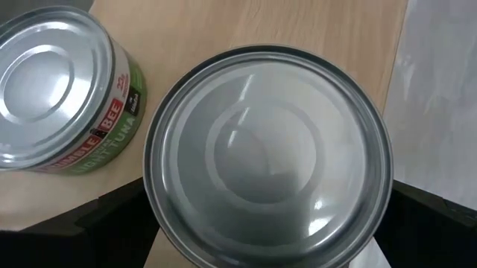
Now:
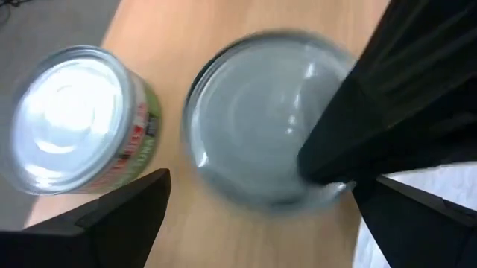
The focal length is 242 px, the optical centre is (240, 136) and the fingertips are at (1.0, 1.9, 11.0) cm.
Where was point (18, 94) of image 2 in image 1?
out of view
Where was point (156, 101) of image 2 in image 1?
[141, 77]
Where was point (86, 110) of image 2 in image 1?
[63, 74]
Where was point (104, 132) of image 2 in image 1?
[80, 103]
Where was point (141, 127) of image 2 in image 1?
[120, 102]
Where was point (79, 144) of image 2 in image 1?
[48, 113]
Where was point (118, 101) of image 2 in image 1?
[99, 71]
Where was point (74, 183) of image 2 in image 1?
[35, 160]
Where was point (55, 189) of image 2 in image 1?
[11, 164]
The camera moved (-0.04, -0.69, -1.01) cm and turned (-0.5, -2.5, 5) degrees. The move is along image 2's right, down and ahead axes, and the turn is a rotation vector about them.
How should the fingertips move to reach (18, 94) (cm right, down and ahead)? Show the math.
Match in image 1: out of view, so can't triangulate
Depth by eye ~ 12.7 cm
Right of the camera = (x - centre x) * depth / focal length = (18 - 240) * 12.7 / 242 = -11.7 cm
Down from the camera = (y - centre y) * depth / focal length = (94 - 136) * 12.7 / 242 = -2.2 cm
Offset = (right, down, depth) - fingertips = (-11.7, -2.2, 12.7) - (1.0, 1.9, 11.0) = (-12.7, -4.1, 1.7) cm
If I closed now, would that point be between the fingertips? no
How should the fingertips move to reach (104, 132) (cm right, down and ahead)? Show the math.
Match in image 1: (80, 103)
Lens distortion: small
Corrected for the turn = (80, 103) rotated by (0.5, 2.5, -5) degrees = (92, 115)
Shift in y = 115 - 132 = -17 px
Pixels from centre = 115 - 136 = -21 px
Depth = (focal length * move down - pixels from centre * move ahead) / shift = (242 * (-0.69) - (-21) * (-1.01)) / (-17) = (-166.98 - 21.21) / (-17) = -188.19 / (-17) = 11.1 cm
Right of the camera = (x - centre x) * depth / focal length = (104 - 240) * 11.1 / 242 = -6.2 cm
Down from the camera = (y - centre y) * depth / focal length = (132 - 136) * 11.1 / 242 = -0.2 cm
Offset = (right, down, depth) - fingertips = (-6.2, -0.2, 11.1) - (1.0, 1.9, 11.0) = (-7.2, -2.1, 0.1) cm
If I closed now, would that point be between the fingertips? no
